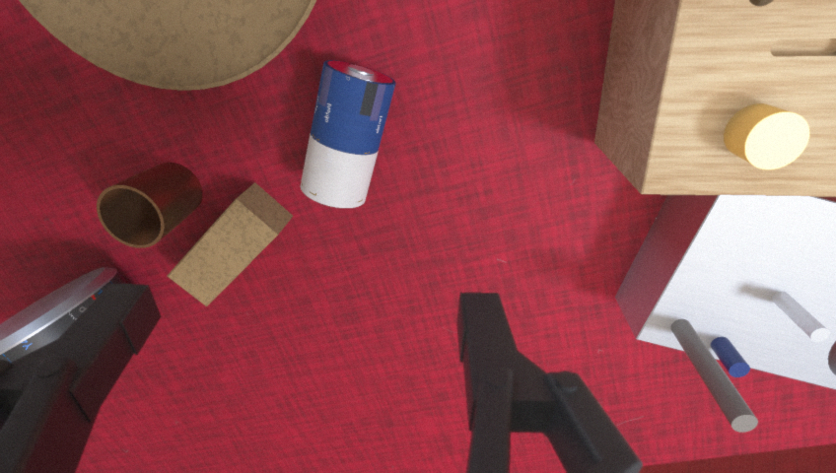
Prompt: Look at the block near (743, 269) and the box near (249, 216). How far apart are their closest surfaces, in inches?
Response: 7.4

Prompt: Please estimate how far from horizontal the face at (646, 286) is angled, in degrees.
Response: 90

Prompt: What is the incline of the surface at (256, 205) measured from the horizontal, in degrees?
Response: 90

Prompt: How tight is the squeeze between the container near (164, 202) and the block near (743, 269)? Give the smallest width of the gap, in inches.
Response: 9.4

